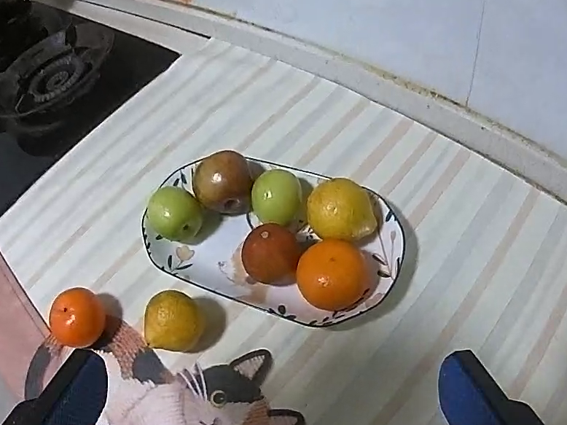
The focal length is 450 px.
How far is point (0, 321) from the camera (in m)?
0.481
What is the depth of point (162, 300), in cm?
39.8
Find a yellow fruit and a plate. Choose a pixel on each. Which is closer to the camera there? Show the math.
Yellow fruit: pixel (340, 211), depth ≈ 40.7 cm
Plate: pixel (207, 263), depth ≈ 46.3 cm
Comparison: 40.7 < 46.3
Answer: yellow fruit
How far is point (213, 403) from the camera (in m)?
0.394
